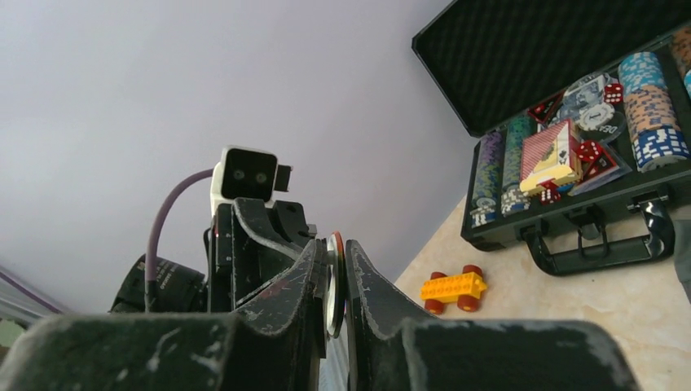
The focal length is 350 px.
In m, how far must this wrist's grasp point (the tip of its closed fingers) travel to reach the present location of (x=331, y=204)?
0.527

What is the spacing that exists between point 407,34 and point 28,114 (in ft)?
2.056

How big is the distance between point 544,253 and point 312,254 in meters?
0.391

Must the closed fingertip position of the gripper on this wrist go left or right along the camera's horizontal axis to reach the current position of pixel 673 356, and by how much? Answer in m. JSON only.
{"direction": "right", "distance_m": 0.280}

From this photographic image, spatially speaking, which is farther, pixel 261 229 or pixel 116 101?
pixel 116 101

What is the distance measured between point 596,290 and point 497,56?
363 mm

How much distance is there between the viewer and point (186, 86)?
1.880 feet

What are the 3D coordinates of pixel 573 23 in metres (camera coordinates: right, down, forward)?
(0.308, -0.236, 0.471)

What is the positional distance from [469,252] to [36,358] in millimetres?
577

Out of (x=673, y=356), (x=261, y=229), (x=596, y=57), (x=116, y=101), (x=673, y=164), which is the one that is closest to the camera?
(x=261, y=229)

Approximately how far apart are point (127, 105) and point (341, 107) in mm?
352

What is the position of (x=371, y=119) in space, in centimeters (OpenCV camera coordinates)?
(4.8, -14.4, 64.6)

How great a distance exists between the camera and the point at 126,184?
59.6cm

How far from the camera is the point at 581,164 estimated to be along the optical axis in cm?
42.0

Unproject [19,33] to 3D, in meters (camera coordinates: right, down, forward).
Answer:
(-0.476, -0.240, 0.511)

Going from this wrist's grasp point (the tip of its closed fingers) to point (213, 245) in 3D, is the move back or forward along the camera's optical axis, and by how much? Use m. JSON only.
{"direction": "forward", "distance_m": 0.091}

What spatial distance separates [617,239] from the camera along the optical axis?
373 mm

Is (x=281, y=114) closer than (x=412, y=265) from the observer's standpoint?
Yes

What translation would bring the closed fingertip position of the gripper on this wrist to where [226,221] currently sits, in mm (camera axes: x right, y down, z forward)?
(-78, -5, 93)

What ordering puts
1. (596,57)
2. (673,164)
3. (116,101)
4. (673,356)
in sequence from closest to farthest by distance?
(673,356) → (673,164) → (596,57) → (116,101)

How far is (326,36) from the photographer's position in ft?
1.945

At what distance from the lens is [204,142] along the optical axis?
0.601 meters

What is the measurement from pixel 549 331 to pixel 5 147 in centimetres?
76.2

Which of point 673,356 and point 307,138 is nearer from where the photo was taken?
point 673,356

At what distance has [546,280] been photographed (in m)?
0.426

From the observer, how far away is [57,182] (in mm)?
575

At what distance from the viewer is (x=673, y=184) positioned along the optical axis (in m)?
0.328
